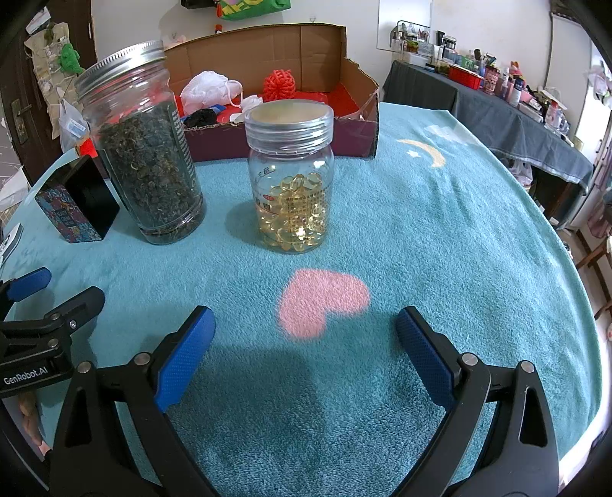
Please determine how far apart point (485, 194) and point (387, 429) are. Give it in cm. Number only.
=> 22.2
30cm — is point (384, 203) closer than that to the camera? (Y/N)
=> Y
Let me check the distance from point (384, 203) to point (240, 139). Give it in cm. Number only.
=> 13.5
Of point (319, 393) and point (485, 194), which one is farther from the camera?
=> point (485, 194)
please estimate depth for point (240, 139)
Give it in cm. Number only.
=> 19.1
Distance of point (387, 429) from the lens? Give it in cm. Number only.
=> 7.4
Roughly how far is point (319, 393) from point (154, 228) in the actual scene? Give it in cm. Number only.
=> 13.9
